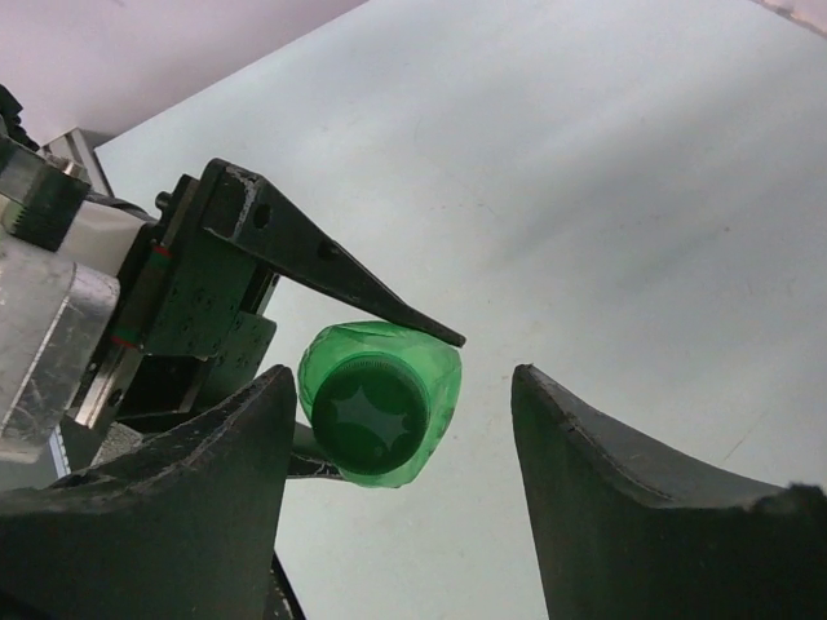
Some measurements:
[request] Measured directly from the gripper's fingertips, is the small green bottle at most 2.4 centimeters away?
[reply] yes
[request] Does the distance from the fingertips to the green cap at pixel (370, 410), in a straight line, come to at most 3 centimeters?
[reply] yes
